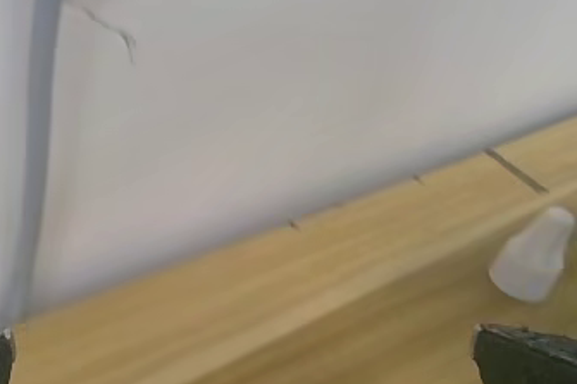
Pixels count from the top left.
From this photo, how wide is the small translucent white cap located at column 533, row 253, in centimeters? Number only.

2.6

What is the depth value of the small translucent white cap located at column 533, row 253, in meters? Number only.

0.301

